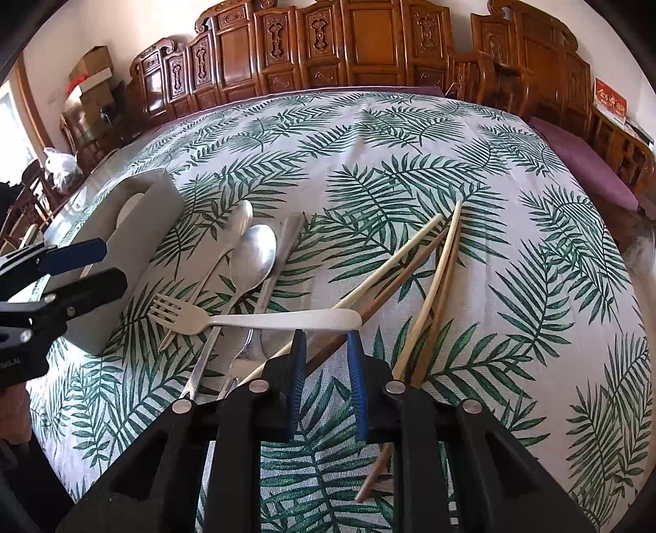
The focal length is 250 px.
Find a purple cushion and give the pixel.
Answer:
(582,164)

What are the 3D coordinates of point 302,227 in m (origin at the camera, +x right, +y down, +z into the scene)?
(-0.020, -0.041, 0.204)

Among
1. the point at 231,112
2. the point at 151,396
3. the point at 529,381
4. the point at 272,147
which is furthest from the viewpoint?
the point at 231,112

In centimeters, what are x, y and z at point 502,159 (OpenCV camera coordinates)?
(23.3, -15.5, 24.8)

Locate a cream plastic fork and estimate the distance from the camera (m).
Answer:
(254, 319), 0.151 m

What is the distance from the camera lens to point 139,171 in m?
0.39

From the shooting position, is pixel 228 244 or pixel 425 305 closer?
pixel 425 305

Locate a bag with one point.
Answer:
[62, 164]

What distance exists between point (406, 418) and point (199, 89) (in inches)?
65.90

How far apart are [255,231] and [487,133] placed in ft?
1.26

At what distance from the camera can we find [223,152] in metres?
0.33

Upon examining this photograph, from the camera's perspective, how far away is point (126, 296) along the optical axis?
182 mm

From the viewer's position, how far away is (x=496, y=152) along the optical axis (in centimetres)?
25.9

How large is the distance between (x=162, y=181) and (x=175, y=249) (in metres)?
0.07

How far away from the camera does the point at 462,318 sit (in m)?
0.14

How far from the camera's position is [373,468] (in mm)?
100

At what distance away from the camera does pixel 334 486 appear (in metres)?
0.10

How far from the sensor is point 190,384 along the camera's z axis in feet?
0.45

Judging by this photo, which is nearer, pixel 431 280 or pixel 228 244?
pixel 431 280

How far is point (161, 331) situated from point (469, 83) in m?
0.91
